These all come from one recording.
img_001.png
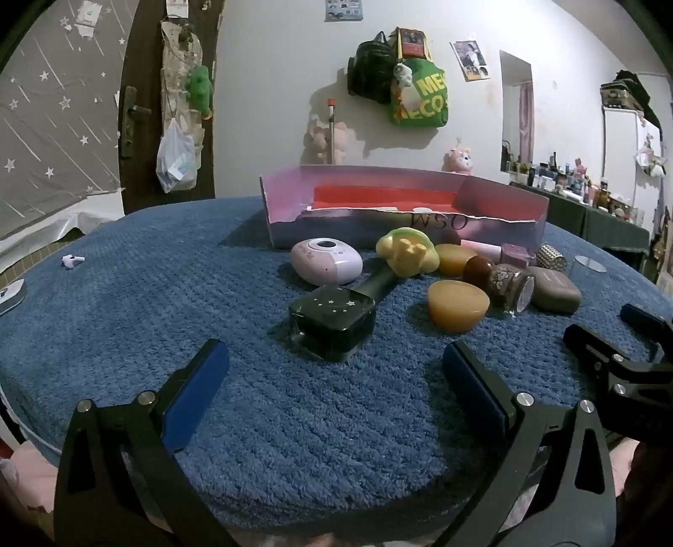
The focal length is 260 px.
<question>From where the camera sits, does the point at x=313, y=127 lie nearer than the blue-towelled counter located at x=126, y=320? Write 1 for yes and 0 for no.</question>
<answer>0</answer>
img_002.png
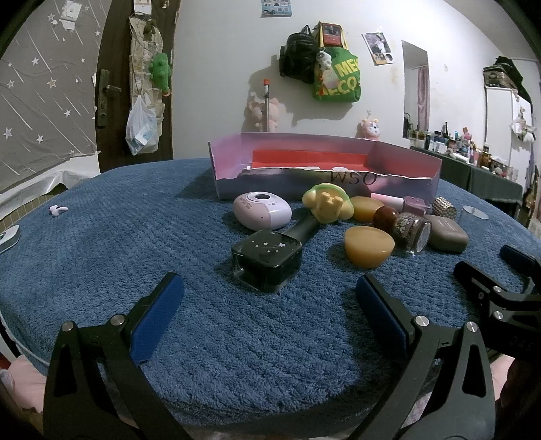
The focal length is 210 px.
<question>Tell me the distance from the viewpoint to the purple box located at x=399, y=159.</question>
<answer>32.8 cm</answer>
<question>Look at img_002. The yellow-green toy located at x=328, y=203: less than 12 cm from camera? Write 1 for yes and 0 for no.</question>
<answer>0</answer>
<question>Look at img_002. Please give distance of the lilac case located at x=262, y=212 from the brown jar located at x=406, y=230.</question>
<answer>11.5 cm</answer>
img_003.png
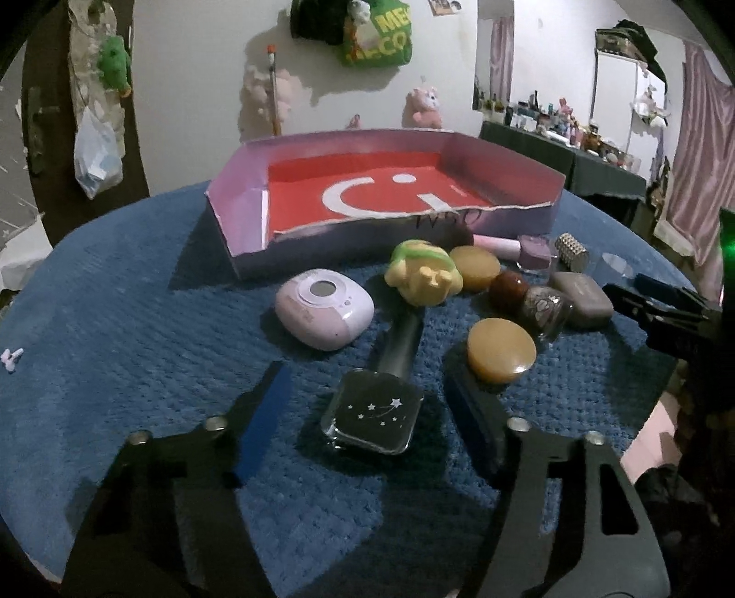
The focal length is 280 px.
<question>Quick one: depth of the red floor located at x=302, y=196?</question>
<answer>30.8 cm</answer>
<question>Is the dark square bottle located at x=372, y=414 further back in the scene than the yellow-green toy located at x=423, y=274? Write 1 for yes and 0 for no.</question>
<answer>0</answer>
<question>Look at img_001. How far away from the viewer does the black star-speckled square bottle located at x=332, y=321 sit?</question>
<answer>11.0 cm</answer>
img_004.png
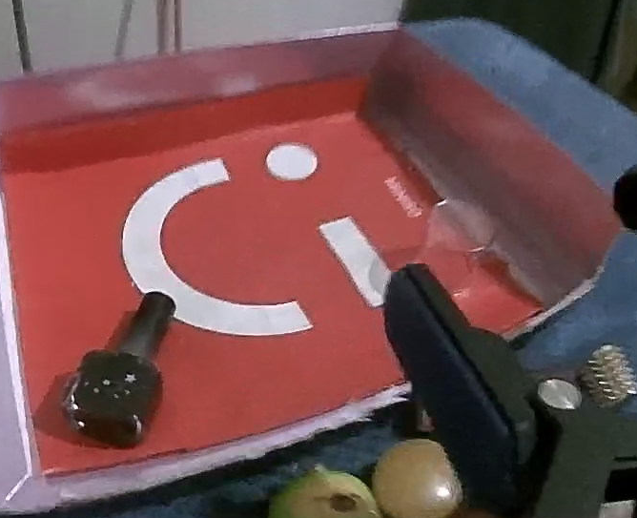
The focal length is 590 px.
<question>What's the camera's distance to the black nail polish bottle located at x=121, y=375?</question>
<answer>22.4 cm</answer>
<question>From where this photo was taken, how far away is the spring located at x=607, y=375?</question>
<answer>26.3 cm</answer>
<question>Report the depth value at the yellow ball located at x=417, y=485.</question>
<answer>22.1 cm</answer>
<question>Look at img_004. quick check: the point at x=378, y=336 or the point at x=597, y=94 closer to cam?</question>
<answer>The point at x=378, y=336</answer>
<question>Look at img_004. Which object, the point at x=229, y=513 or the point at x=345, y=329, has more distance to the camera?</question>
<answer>The point at x=345, y=329</answer>
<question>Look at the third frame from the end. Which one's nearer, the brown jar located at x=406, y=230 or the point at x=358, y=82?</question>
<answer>The brown jar located at x=406, y=230</answer>
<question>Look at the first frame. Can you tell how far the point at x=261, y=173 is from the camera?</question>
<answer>134.6 cm</answer>
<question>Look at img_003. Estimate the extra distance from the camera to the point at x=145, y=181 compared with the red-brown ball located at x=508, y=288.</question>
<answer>82.7 cm</answer>
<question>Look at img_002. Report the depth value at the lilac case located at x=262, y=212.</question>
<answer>16.3 cm</answer>
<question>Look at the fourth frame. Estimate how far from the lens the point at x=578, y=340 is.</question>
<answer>30.2 cm</answer>
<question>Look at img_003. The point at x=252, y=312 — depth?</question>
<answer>16.4 cm</answer>
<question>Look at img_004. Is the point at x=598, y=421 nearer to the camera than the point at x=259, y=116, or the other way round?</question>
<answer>The point at x=598, y=421</answer>
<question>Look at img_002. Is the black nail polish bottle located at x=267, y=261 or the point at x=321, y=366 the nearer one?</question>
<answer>The point at x=321, y=366</answer>
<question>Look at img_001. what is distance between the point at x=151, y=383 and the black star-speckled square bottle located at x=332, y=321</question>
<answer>9.0 cm</answer>
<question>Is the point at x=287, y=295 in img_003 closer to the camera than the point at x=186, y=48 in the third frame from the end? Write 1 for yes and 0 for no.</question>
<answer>1</answer>
